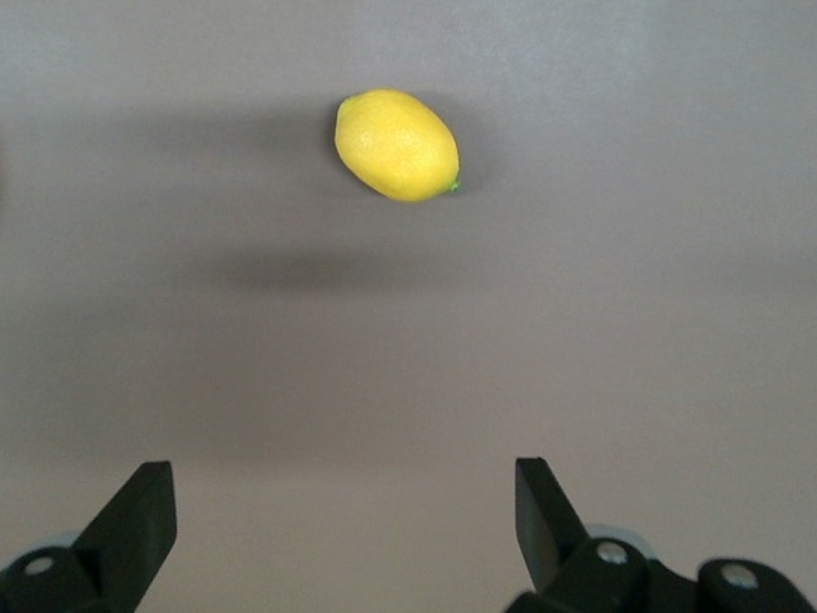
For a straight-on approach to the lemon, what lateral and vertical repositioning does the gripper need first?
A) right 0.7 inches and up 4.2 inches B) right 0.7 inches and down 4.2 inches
A
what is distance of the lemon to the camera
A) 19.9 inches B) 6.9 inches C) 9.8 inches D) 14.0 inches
D
